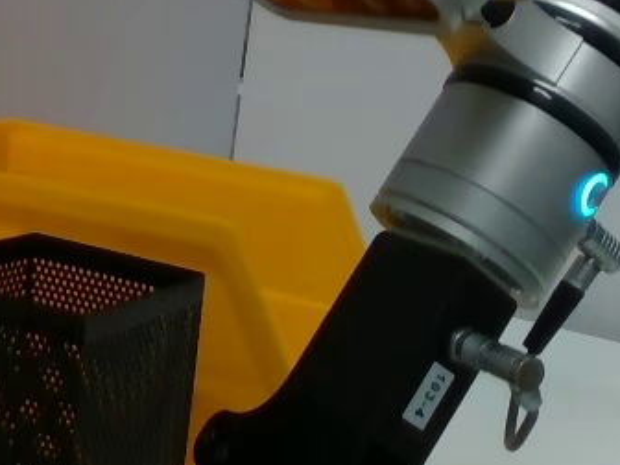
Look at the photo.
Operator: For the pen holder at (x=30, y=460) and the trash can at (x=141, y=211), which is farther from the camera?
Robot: trash can
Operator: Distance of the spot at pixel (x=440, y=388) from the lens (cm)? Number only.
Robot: 29.4
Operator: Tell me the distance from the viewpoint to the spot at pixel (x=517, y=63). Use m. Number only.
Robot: 0.303
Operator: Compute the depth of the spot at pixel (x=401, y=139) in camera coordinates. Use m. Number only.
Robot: 0.866
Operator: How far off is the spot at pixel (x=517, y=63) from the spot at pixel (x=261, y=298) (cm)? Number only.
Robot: 15.7
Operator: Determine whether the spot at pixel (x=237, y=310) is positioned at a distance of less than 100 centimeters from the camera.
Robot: yes
